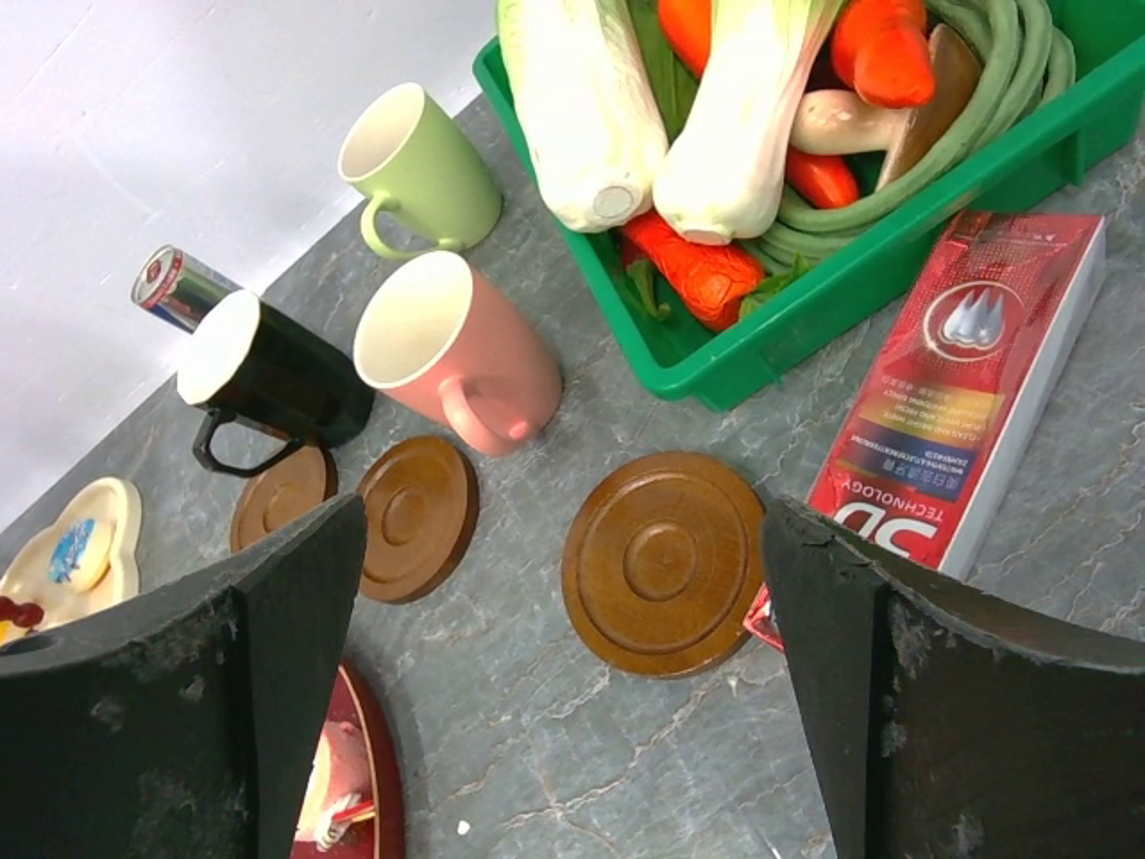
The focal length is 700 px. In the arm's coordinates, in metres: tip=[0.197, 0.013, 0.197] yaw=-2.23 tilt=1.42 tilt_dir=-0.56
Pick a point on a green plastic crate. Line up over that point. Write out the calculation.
Green plastic crate: pixel (1051, 138)
Spot straight below the gripper: (815, 656)
Error right in the picture ≈ 0.135 m
Error up in the picture ≈ 0.163 m
Picture right, in the arm's axes = (cos(yaw), sin(yaw)) = (cos(-2.23), sin(-2.23)) = (-0.612, -0.790)
Picture up, in the arm's axes = (-sin(yaw), cos(yaw)) = (0.790, -0.612)
Move = error right * picture right + error up * picture up = 0.135 * (-0.612, -0.790) + 0.163 * (0.790, -0.612) = (0.046, -0.206) m
Target = tip + move = (0.197, 0.013) + (0.046, -0.206) = (0.243, -0.193) m
Length of the move = sqrt(0.046^2 + (-0.206)^2) = 0.211 m
Lined up to begin with (within 0.02 m)? 0.211 >= 0.02, so no
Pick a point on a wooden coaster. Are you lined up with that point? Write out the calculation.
Wooden coaster: pixel (662, 577)
Spot straight below the gripper: (815, 656)
Error right in the picture ≈ -0.062 m
Error up in the picture ≈ 0.043 m
Picture right, in the arm's axes = (cos(yaw), sin(yaw)) = (cos(-2.23), sin(-2.23)) = (-0.612, -0.790)
Picture up, in the arm's axes = (-sin(yaw), cos(yaw)) = (0.790, -0.612)
Move = error right * picture right + error up * picture up = -0.062 * (-0.612, -0.790) + 0.043 * (0.790, -0.612) = (0.072, 0.023) m
Target = tip + move = (0.197, 0.013) + (0.072, 0.023) = (0.269, 0.036) m
Length of the move = sqrt(0.072^2 + 0.023^2) = 0.076 m
Lined up (within 0.02 m)? 0.076 >= 0.02, so no
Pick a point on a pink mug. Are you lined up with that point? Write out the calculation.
Pink mug: pixel (491, 365)
Spot straight below the gripper: (815, 656)
Error right in the picture ≈ -0.120 m
Error up in the picture ≈ 0.148 m
Picture right, in the arm's axes = (cos(yaw), sin(yaw)) = (cos(-2.23), sin(-2.23)) = (-0.612, -0.790)
Picture up, in the arm's axes = (-sin(yaw), cos(yaw)) = (0.790, -0.612)
Move = error right * picture right + error up * picture up = -0.120 * (-0.612, -0.790) + 0.148 * (0.790, -0.612) = (0.190, 0.004) m
Target = tip + move = (0.197, 0.013) + (0.190, 0.004) = (0.387, 0.017) m
Length of the move = sqrt(0.190^2 + 0.004^2) = 0.190 m
Lined up (within 0.02 m)? 0.190 >= 0.02, so no
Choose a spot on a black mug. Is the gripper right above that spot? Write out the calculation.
Black mug: pixel (256, 371)
Spot straight below the gripper: (815, 656)
Error right in the picture ≈ -0.286 m
Error up in the picture ≈ 0.192 m
Picture right, in the arm's axes = (cos(yaw), sin(yaw)) = (cos(-2.23), sin(-2.23)) = (-0.612, -0.790)
Picture up, in the arm's axes = (-sin(yaw), cos(yaw)) = (0.790, -0.612)
Move = error right * picture right + error up * picture up = -0.286 * (-0.612, -0.790) + 0.192 * (0.790, -0.612) = (0.327, 0.108) m
Target = tip + move = (0.197, 0.013) + (0.327, 0.108) = (0.524, 0.121) m
Length of the move = sqrt(0.327^2 + 0.108^2) = 0.344 m
Lined up (within 0.02 m)? 0.344 >= 0.02, so no
